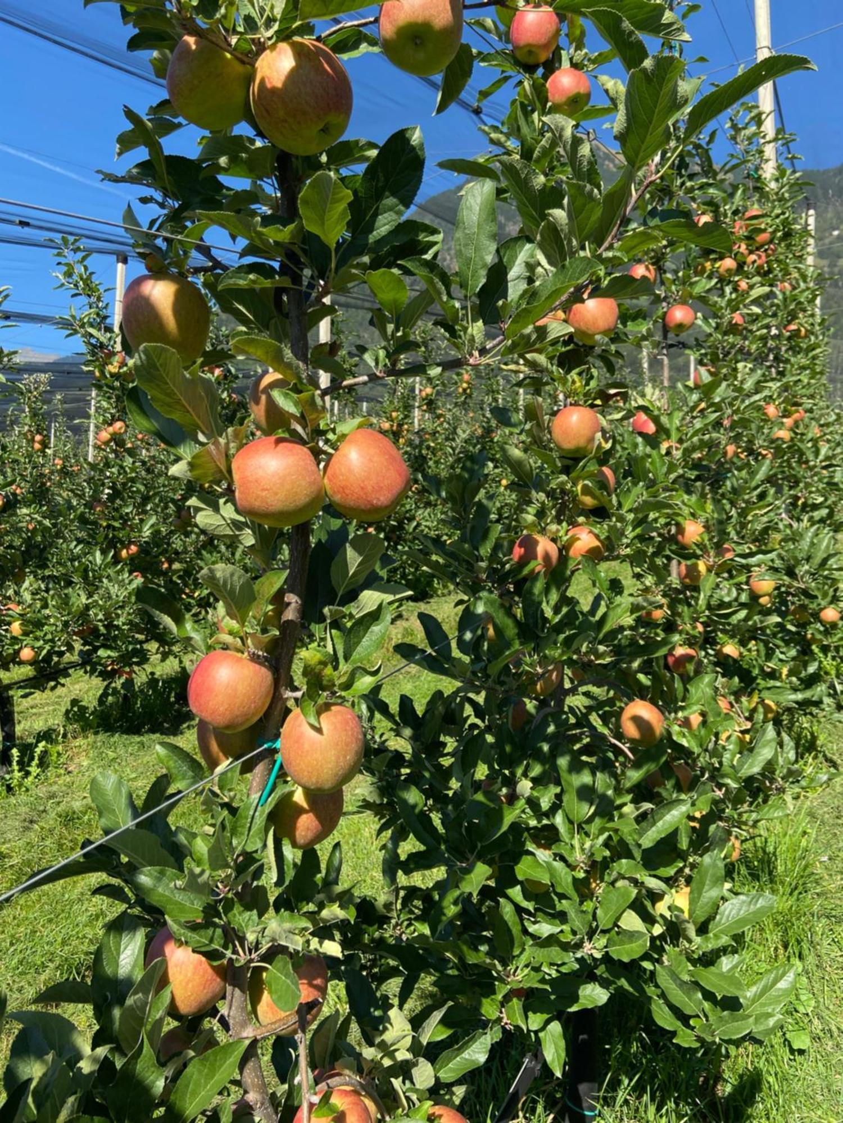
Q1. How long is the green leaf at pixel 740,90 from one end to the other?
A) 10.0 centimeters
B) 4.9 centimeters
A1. A)

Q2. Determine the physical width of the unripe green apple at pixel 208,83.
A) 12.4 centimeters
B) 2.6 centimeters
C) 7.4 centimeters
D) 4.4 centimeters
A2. C)

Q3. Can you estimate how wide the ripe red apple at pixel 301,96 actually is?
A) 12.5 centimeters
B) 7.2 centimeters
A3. B)

